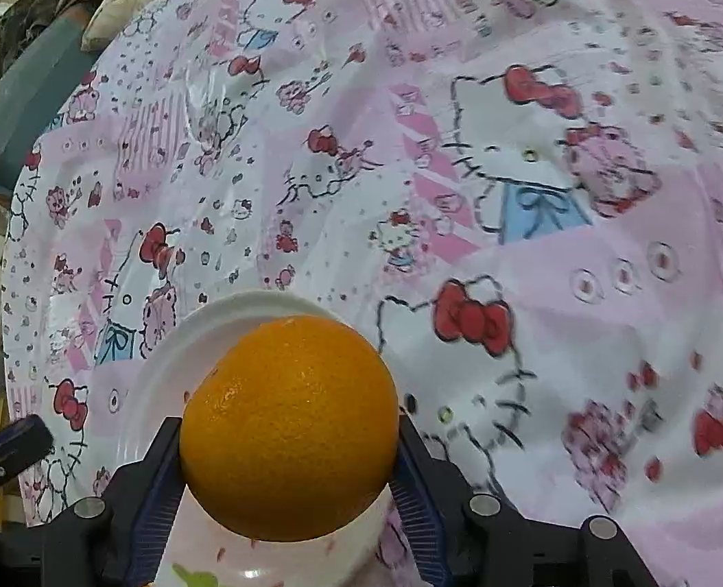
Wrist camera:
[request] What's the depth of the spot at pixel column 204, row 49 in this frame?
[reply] 403 mm
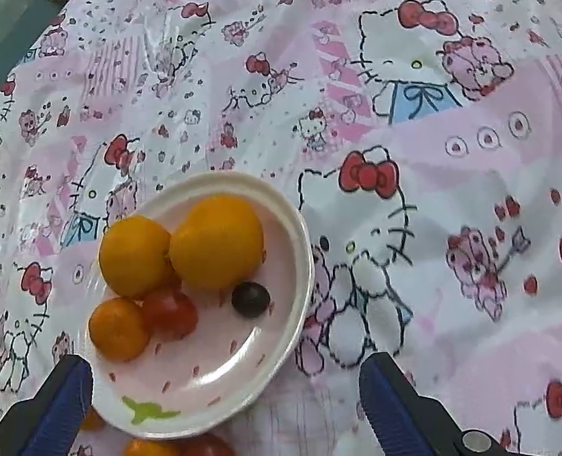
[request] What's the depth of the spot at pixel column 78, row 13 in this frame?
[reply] 530 mm
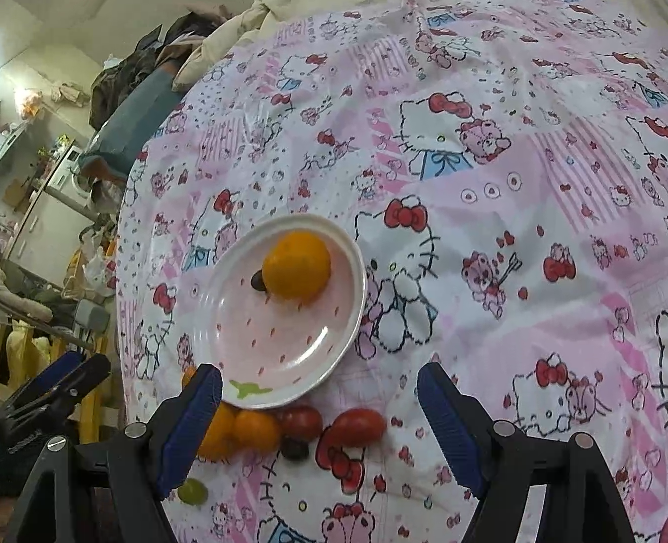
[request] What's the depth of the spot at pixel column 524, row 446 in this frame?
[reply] 61 mm
